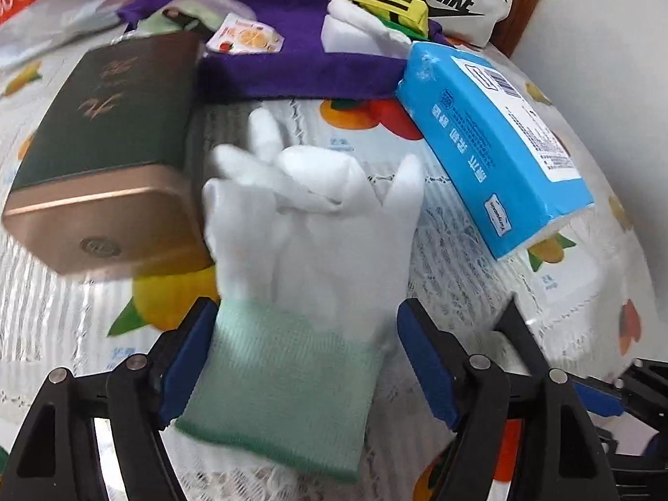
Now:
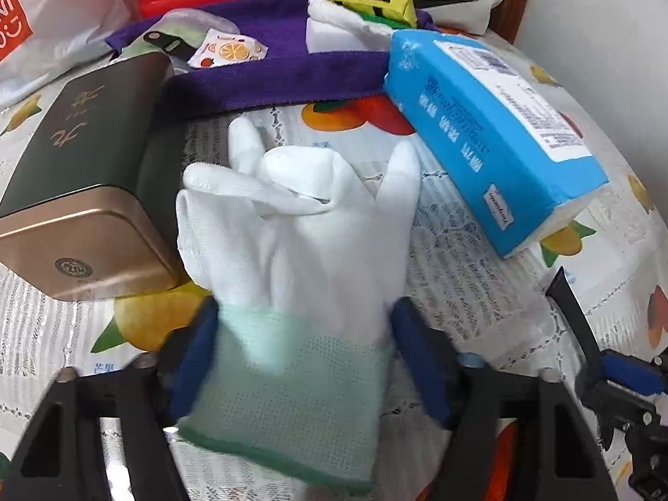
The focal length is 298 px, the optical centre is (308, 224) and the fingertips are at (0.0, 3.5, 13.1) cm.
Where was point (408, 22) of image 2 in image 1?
[422, 32]
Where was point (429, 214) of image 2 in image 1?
[435, 216]
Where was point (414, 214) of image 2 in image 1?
[418, 219]
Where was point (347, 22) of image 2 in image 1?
[367, 25]
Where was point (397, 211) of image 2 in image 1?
[402, 216]
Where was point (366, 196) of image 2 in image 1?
[375, 201]
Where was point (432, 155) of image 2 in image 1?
[438, 161]
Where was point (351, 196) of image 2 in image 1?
[362, 199]
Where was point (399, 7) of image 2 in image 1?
[416, 16]
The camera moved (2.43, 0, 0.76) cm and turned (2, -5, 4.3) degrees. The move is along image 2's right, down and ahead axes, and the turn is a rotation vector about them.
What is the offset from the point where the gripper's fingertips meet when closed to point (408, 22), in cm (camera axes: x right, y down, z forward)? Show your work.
Same point in image 1: (422, 32)
Lens distortion: large, but it has little effect on this depth
Corrected for the turn = (422, 32) rotated by (-2, 5, -4.3) degrees = (435, 31)
Shift in x = 435 - 408 = 27 px
Pixels from centre = 435 - 308 = 127 px
Depth = (focal length * move right - pixels from centre * move ahead) / shift = (298 * 2.43 - 127 * 0.76) / 27 = (724.14 - 96.52) / 27 = 627.62 / 27 = 23.2 cm
Right of the camera ~ 10.0 cm
Down from the camera ~ -20.0 cm
From the fingertips = (right, down, depth) - fingertips = (10.0, -20.0, 23.2) - (0.0, 3.5, 13.1) = (10.0, -23.5, 10.1) cm
Is that point where the fingertips would close? no
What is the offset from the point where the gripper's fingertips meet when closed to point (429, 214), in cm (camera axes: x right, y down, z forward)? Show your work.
Same point in image 1: (435, 216)
Lens distortion: small
Corrected for the turn = (435, 216) rotated by (-2, 5, -4.3) degrees = (466, 215)
Shift in x = 466 - 429 = 37 px
Pixels from centre = 466 - 308 = 158 px
Depth = (focal length * move right - pixels from centre * move ahead) / shift = (298 * 2.43 - 158 * 0.76) / 37 = (724.14 - 120.08) / 37 = 604.06 / 37 = 16.3 cm
Right of the camera ~ 7.1 cm
Down from the camera ~ -0.6 cm
From the fingertips = (right, down, depth) - fingertips = (7.1, -0.6, 16.3) - (0.0, 3.5, 13.1) = (7.1, -4.1, 3.2) cm
Is that point where the fingertips would close? no
